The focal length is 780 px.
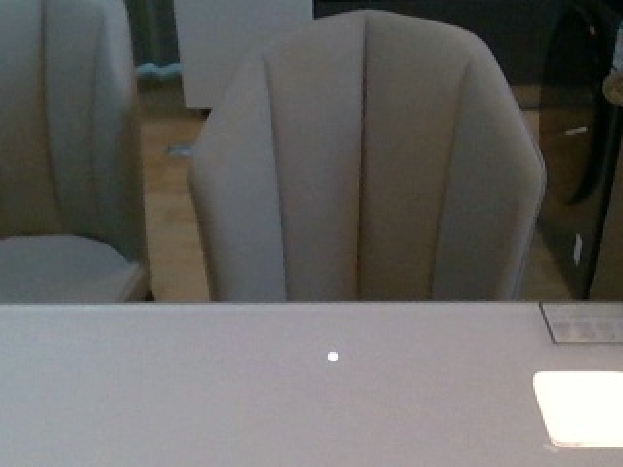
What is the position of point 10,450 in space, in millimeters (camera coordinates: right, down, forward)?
(-250, 180, 626)

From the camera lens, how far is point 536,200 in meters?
0.959

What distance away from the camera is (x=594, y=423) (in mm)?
647

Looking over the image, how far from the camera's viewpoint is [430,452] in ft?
2.025

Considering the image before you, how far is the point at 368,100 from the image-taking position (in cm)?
104.1

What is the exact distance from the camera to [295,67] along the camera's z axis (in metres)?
1.033

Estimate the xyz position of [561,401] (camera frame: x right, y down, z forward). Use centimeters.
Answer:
(22.2, 14.9, 67.5)

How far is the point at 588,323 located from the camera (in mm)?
789

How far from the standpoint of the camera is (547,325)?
2.587 ft

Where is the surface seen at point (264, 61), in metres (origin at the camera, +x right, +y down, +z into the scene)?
(-0.060, -0.217, 1.033)

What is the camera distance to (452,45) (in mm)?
1027

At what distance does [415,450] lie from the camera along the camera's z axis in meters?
0.620
